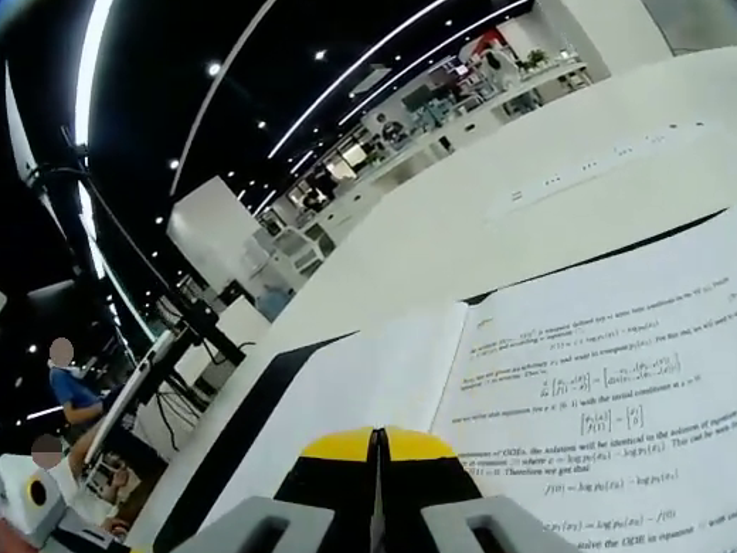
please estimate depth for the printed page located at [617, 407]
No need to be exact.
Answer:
7 cm.
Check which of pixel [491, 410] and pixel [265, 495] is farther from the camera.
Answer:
Pixel [265, 495].
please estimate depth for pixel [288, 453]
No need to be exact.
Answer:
18 cm.
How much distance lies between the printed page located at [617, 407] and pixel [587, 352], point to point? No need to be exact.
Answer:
3 cm.
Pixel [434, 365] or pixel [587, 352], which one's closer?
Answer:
Pixel [587, 352].
